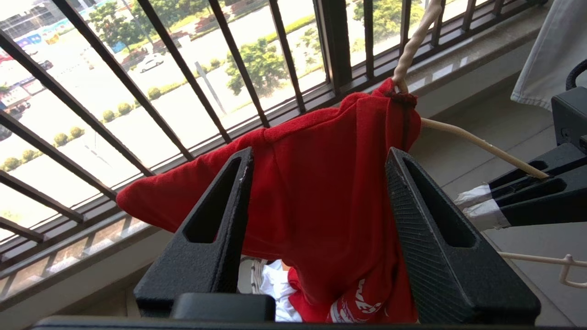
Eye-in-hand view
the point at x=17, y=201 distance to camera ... 31.7 inches
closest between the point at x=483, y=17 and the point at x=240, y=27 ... The point at x=240, y=27
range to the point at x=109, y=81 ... 26.9 inches
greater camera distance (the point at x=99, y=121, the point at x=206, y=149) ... The point at x=206, y=149
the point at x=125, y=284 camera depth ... 42.7 inches
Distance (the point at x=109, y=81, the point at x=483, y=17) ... 47.4 inches
